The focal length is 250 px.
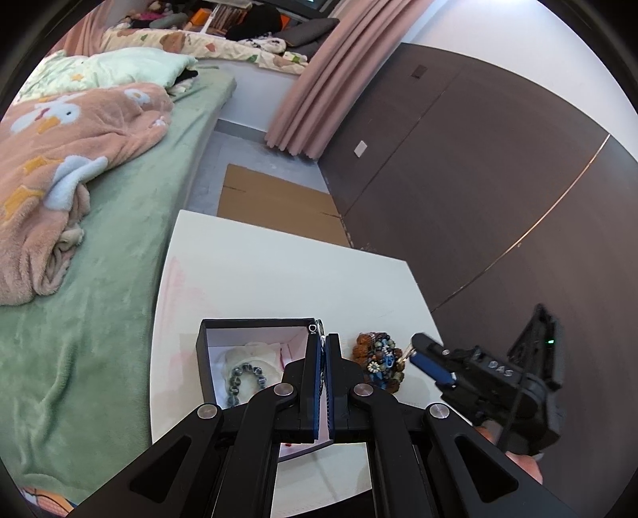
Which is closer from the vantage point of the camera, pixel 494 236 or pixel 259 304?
pixel 259 304

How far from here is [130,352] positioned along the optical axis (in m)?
0.167

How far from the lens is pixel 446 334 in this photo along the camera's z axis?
0.734m

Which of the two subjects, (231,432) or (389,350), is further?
(389,350)

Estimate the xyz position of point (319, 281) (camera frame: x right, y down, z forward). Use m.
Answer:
(-0.003, 0.006, 0.344)

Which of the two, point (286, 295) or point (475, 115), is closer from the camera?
point (286, 295)

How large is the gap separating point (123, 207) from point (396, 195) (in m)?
1.027

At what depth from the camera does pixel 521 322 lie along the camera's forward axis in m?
0.515

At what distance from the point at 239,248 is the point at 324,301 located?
0.132m

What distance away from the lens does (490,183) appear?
0.636 meters

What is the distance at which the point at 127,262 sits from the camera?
21.0 centimetres

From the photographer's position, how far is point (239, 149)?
1355 mm

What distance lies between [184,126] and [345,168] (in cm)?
112.0

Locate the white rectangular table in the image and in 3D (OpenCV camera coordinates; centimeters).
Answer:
(279, 271), at (-5.4, -0.7, 31.9)

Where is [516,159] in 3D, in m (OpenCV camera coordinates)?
(0.638, -0.382, 0.540)

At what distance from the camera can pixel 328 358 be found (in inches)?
3.93

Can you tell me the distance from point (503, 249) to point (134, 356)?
0.854m

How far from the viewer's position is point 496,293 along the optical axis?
1.978 ft
